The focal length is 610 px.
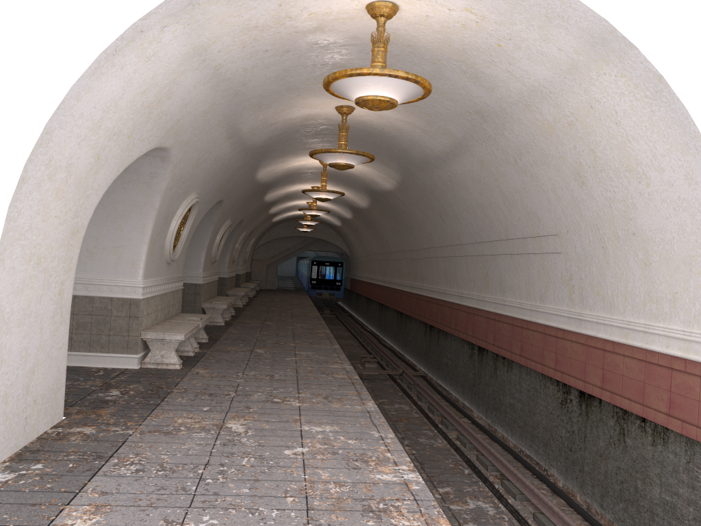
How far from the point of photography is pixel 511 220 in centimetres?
911

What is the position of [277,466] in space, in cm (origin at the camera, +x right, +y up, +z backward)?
(-57, -160, -478)

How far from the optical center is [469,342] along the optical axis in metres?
12.1

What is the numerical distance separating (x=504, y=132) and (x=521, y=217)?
1615mm

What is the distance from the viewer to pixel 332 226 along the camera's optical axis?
3163 cm

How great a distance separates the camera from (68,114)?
4.39 metres

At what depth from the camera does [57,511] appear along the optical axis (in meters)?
3.71

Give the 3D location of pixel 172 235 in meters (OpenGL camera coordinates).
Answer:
(-2.81, 0.44, -9.60)

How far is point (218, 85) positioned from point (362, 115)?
3457 millimetres

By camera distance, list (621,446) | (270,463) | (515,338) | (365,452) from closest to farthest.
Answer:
(270,463) < (365,452) < (621,446) < (515,338)

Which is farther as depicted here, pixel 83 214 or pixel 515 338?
pixel 515 338

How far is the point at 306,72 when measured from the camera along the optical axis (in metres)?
7.35

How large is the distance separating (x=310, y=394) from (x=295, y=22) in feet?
13.9

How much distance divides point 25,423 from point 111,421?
37.6 inches

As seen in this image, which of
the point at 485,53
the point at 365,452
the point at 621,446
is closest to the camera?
the point at 365,452

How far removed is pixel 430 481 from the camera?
7.94 meters

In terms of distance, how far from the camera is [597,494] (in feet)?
22.8

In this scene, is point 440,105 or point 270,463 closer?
point 270,463

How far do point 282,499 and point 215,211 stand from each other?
10418 millimetres

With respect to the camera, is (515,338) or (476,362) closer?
(515,338)

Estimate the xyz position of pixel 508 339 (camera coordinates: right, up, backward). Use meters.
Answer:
(2.53, -1.23, -9.74)

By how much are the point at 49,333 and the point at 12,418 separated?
2.79ft

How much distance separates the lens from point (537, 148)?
23.4 feet
